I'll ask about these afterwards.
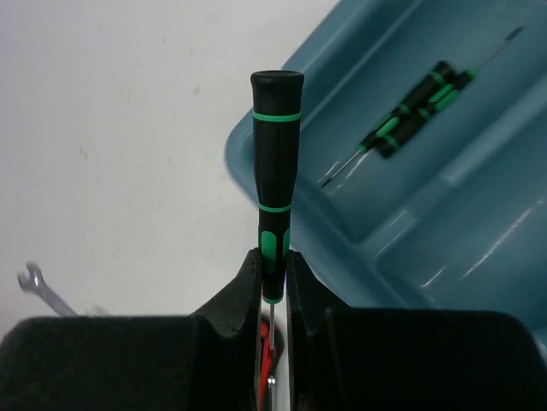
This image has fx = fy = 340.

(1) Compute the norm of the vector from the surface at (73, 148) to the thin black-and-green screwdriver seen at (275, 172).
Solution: 0.442 m
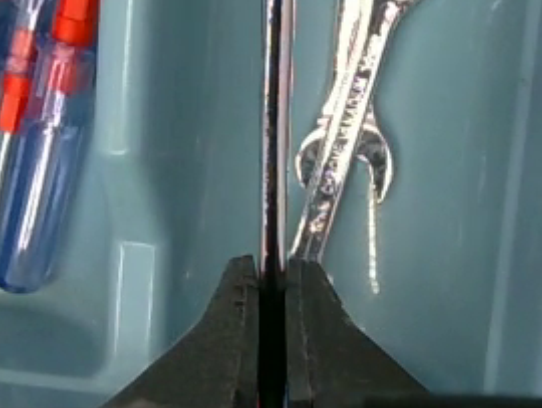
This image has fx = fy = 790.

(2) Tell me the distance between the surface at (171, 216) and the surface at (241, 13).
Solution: 0.075 m
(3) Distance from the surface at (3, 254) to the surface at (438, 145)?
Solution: 0.161 m
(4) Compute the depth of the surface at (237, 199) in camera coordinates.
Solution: 0.283 m
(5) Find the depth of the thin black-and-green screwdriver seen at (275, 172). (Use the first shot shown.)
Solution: 0.118 m
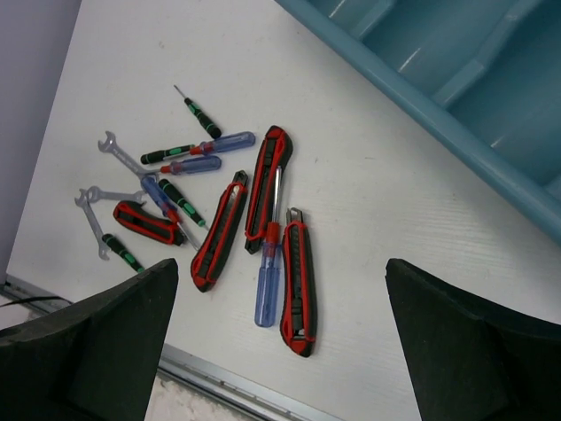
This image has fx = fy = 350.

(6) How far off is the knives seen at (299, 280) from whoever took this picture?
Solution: 0.374 m
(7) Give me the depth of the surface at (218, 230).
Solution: 0.441 m
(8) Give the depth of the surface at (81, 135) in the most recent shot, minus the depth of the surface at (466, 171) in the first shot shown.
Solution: 0.442 m
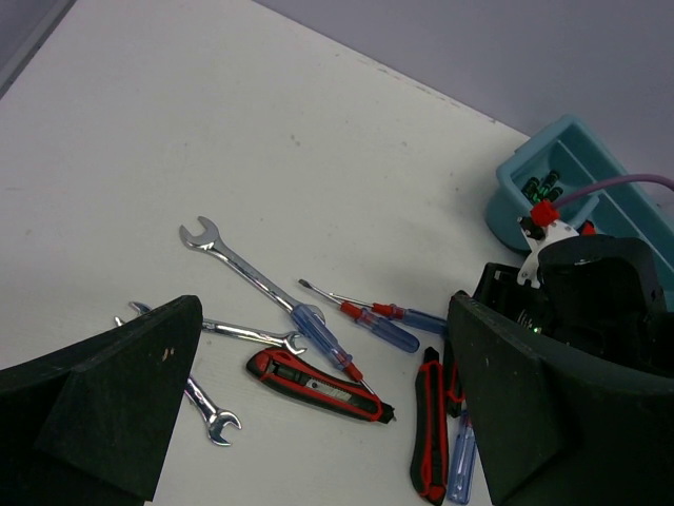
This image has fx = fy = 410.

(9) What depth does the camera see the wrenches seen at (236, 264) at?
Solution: 0.437 m
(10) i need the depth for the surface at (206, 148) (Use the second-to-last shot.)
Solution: 0.480 m
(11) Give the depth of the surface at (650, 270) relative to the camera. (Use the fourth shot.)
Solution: 0.283 m
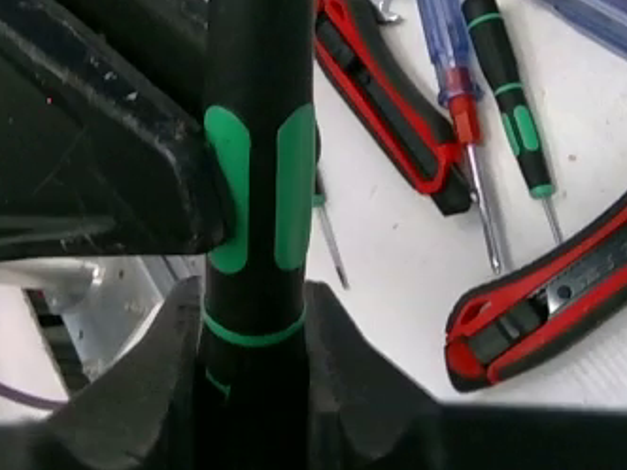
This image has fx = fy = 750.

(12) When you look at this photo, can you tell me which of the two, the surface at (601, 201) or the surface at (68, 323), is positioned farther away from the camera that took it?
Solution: The surface at (68, 323)
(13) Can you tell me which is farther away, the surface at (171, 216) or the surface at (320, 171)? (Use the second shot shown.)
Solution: The surface at (320, 171)
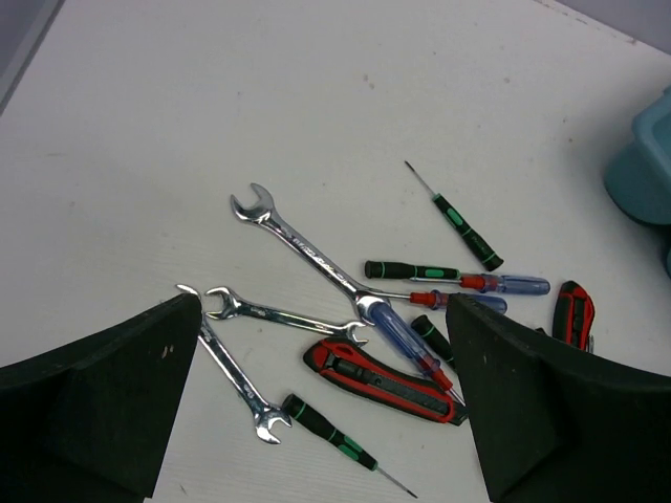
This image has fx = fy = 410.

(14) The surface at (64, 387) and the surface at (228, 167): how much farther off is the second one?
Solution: 0.307 m
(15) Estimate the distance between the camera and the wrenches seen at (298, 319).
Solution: 0.367 m
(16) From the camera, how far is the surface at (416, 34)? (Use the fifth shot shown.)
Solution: 0.378 m
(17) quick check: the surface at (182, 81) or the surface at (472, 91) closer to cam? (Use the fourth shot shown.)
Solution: The surface at (182, 81)
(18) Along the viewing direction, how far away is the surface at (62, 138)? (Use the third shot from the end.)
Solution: 0.418 m
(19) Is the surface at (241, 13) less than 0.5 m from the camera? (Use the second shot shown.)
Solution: Yep
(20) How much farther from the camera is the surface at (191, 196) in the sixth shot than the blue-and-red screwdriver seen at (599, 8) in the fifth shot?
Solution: 0.060 m
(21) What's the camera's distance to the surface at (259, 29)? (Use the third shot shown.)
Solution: 0.498 m
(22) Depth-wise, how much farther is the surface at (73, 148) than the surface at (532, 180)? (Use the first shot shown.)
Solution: 0.199 m
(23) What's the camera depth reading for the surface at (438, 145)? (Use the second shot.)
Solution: 0.275 m
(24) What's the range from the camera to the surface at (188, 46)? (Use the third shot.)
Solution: 0.566 m
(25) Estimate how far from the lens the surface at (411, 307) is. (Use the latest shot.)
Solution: 0.397 m
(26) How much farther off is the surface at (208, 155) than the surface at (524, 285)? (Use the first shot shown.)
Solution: 0.127 m
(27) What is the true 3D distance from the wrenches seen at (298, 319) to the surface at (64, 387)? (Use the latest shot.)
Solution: 0.293 m
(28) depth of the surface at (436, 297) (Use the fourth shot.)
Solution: 0.530 m
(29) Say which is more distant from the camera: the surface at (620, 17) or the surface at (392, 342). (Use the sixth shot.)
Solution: The surface at (620, 17)
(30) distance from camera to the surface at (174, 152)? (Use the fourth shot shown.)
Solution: 0.464 m
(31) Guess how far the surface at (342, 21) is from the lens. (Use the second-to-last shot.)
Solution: 0.384 m
